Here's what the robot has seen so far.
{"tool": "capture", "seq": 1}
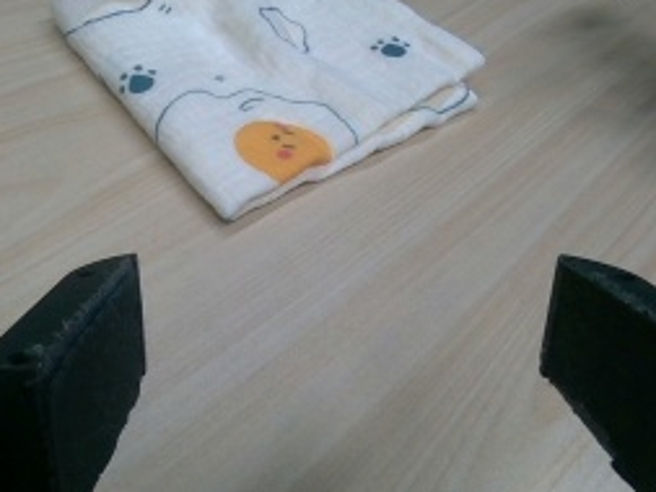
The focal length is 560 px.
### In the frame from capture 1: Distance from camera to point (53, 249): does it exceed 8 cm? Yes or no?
Yes.

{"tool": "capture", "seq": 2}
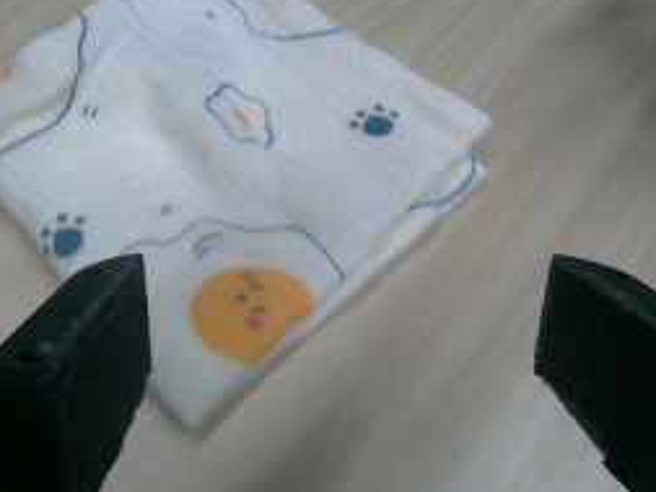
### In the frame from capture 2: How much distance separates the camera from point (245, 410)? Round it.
16 cm.

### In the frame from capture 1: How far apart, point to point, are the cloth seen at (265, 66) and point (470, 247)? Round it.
11 cm.

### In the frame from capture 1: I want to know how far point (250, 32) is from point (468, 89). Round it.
10 cm.

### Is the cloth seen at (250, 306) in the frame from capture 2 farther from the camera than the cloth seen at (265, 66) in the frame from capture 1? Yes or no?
No.

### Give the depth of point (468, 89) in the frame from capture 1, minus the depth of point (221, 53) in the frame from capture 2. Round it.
4 cm.

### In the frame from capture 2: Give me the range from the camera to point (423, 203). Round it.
20 cm.

